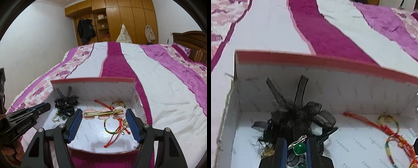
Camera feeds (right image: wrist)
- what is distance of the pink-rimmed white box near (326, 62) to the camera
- approx. 18 cm
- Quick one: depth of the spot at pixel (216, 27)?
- approx. 43 cm
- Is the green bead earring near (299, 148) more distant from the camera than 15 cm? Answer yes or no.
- no
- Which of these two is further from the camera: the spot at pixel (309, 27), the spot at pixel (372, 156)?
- the spot at pixel (309, 27)
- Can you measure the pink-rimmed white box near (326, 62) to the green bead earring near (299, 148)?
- approx. 10 cm
